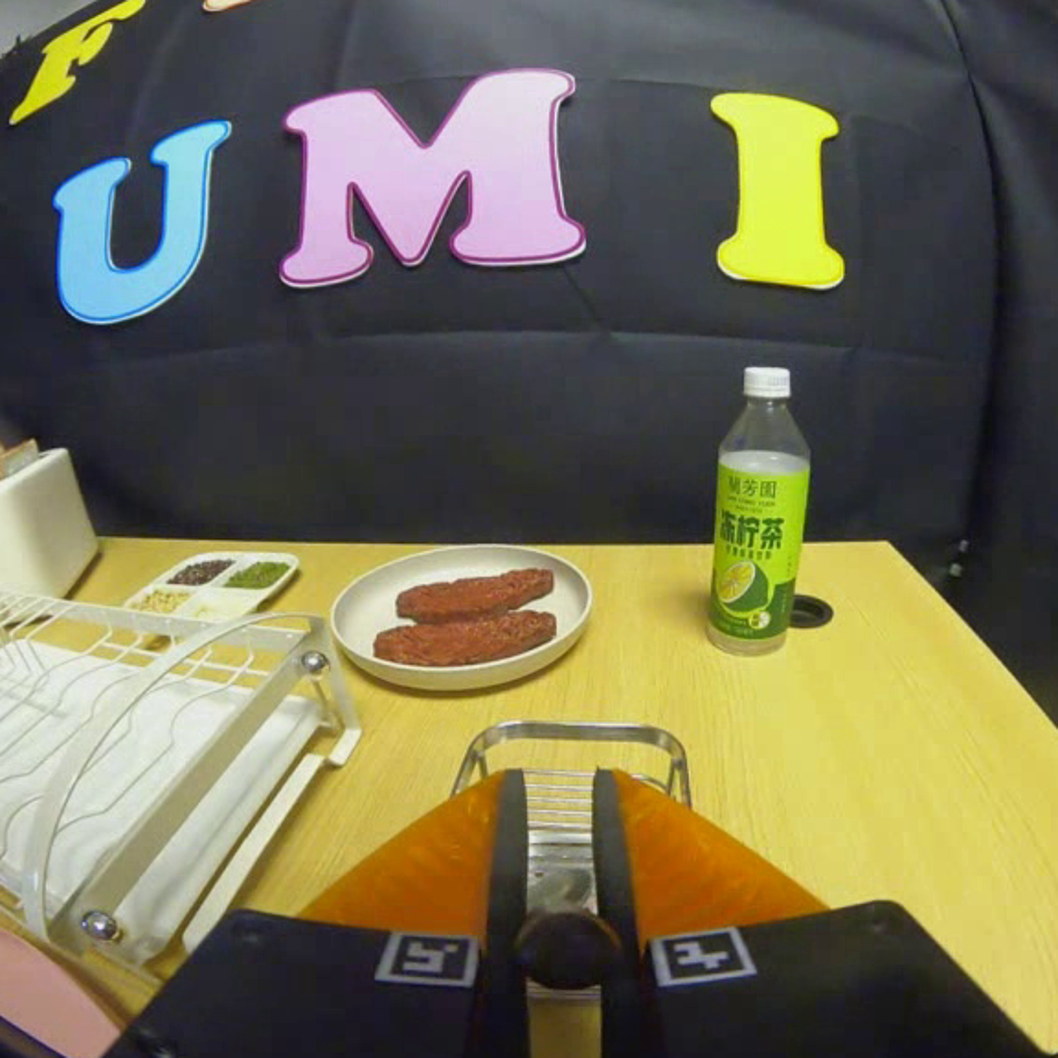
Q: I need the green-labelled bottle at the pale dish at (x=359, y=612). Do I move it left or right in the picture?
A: left
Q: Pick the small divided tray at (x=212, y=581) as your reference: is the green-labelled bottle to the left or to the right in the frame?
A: right
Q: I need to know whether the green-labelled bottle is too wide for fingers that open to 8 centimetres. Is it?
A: no
